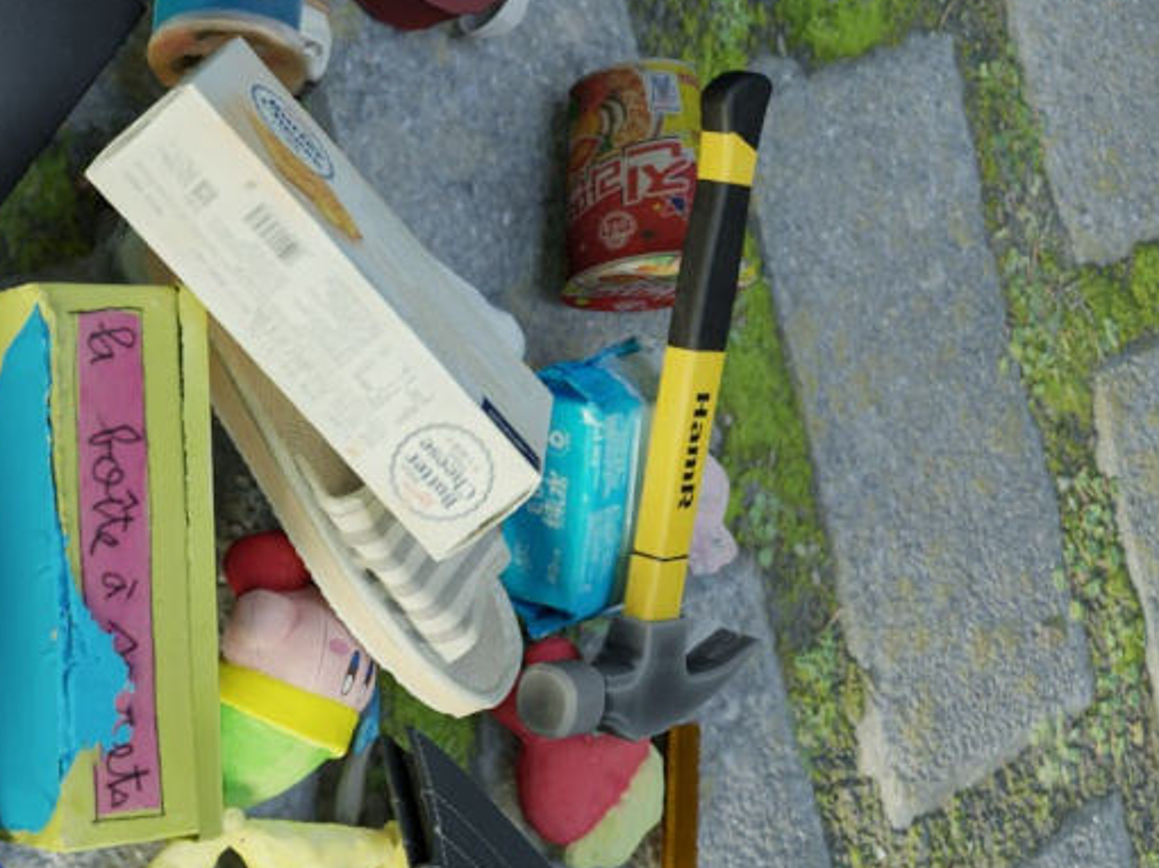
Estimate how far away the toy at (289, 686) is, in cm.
93.4
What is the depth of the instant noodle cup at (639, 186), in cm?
107.5
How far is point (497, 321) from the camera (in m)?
0.938
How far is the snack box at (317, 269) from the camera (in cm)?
83.9
